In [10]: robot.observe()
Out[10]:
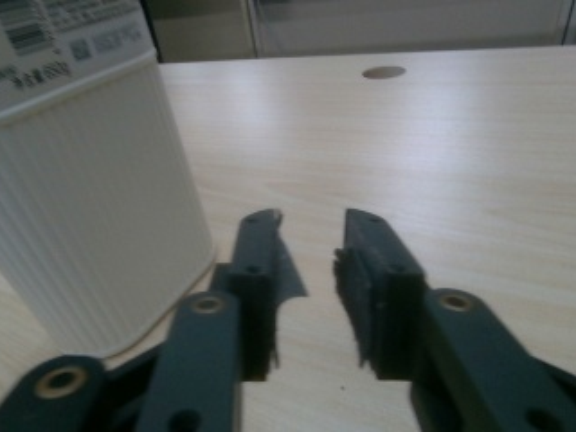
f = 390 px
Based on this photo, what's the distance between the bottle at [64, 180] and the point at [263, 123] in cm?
26.8
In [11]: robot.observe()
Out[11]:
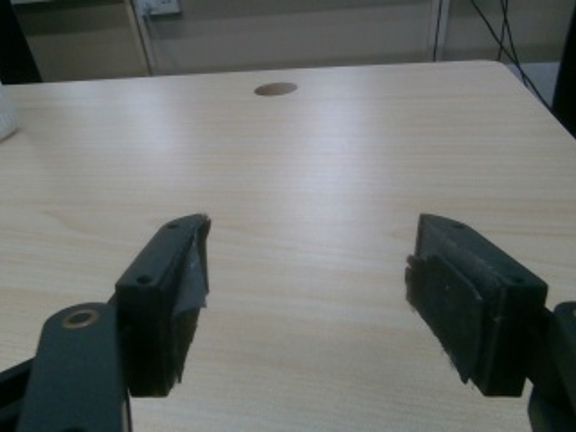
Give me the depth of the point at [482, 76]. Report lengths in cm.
42.2
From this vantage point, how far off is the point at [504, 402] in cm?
13.6
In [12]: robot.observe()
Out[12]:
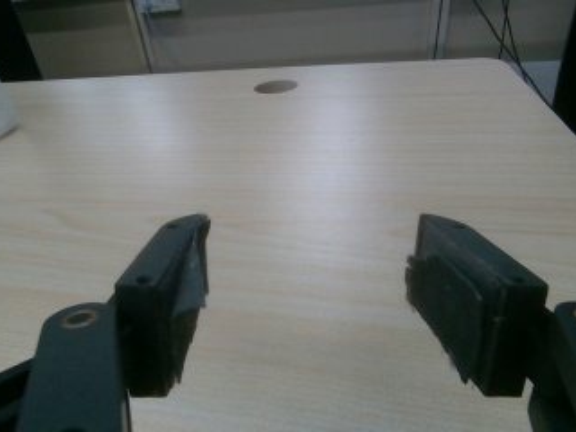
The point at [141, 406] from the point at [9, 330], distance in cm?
8.9
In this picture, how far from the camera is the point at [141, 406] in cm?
14.5
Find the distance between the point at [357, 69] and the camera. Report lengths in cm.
46.7
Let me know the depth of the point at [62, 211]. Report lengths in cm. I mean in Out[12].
26.9
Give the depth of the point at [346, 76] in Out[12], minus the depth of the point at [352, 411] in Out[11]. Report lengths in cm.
30.6
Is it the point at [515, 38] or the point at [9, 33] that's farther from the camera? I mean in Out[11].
point at [515, 38]
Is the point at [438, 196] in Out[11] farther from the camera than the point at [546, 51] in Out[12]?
nope
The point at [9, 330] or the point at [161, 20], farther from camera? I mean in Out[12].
point at [161, 20]
